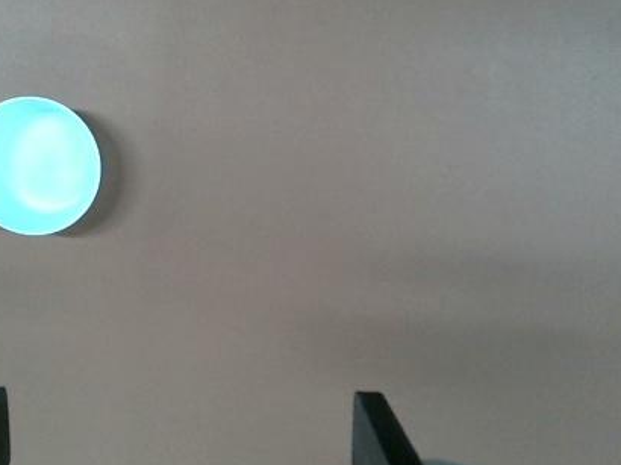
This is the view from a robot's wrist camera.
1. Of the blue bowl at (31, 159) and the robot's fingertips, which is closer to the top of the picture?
the blue bowl at (31, 159)
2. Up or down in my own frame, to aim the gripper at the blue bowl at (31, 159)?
up
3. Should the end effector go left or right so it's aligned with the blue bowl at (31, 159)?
left
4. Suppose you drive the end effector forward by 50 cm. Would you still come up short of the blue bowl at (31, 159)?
no
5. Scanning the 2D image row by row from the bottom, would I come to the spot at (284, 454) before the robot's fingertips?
yes
